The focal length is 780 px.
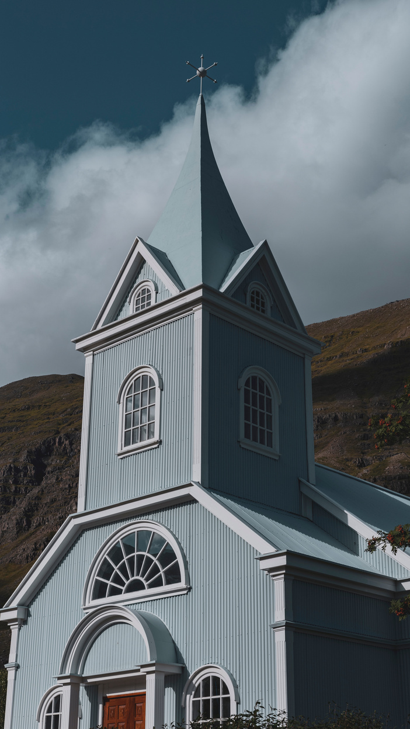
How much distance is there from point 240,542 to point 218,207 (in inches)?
424

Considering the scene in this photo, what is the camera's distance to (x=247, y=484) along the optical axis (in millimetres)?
19734

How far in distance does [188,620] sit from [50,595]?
4884mm

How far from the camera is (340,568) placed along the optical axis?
16906mm

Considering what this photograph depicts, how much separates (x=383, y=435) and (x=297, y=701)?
19.5 ft

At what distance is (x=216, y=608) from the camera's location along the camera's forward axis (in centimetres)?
1692

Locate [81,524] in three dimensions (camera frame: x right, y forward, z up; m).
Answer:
(-3.24, 20.50, -4.18)

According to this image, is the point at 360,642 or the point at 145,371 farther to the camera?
the point at 145,371

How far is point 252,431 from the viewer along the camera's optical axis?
67.7ft

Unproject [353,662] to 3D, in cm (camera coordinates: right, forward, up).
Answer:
(318, 1681, -639)

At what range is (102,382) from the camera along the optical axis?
73.9ft

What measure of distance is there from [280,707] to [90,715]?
216 inches

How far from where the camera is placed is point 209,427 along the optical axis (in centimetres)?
1936

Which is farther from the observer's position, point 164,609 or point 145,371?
point 145,371

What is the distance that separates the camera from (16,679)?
66.6 feet

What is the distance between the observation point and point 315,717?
15211 millimetres

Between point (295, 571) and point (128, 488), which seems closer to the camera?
point (295, 571)

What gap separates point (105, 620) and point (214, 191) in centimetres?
1278

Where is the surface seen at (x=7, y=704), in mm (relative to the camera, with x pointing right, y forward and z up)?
(-5111, 20234, -8781)

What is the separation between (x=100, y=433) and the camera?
2195 cm

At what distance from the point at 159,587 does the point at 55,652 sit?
12.0 ft
